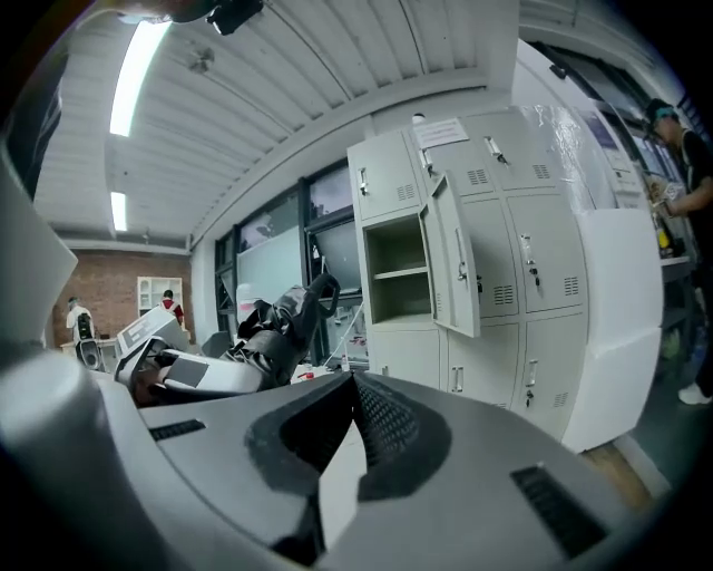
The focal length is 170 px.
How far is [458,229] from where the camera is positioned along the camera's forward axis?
1.195 feet

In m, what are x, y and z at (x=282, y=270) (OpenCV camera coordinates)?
(-0.941, -0.181, 2.005)

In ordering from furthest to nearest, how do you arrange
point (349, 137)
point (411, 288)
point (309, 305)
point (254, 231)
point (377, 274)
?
point (254, 231), point (349, 137), point (411, 288), point (377, 274), point (309, 305)

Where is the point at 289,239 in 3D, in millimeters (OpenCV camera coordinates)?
(-855, -571, 1984)

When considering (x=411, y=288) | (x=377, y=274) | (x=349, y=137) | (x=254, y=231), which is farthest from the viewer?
(x=254, y=231)

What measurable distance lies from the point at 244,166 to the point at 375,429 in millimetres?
2754

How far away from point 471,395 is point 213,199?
3.681 meters

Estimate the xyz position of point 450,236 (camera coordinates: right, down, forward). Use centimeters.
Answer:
(25.6, -13.1, 41.8)

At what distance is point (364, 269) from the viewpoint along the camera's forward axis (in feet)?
2.267

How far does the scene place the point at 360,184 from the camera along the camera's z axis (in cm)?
70.3

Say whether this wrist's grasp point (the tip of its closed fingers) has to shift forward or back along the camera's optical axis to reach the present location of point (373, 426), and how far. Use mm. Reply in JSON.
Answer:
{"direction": "back", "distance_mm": 25}

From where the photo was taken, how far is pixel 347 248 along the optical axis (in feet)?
5.399

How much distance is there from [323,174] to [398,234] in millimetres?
1591

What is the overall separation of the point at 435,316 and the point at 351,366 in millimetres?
1073

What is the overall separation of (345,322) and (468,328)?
1.483m

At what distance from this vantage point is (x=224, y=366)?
3.74 inches

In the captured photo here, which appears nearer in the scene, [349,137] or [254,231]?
[349,137]

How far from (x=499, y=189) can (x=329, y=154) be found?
1.789m

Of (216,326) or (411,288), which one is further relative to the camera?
(216,326)

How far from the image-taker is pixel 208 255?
2.774 metres

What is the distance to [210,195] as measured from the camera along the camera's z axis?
1.976m

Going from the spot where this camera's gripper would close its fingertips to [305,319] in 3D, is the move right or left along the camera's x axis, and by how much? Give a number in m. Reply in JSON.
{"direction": "left", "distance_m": 0.052}

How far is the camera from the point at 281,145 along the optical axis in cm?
157.2

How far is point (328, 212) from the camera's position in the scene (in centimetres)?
177.2

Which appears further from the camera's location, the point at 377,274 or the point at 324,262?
the point at 324,262

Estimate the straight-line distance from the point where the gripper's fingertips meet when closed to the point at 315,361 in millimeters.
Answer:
1679

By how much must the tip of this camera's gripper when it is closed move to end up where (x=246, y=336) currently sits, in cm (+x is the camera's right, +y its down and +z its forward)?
(-12.7, 0.9, 7.1)
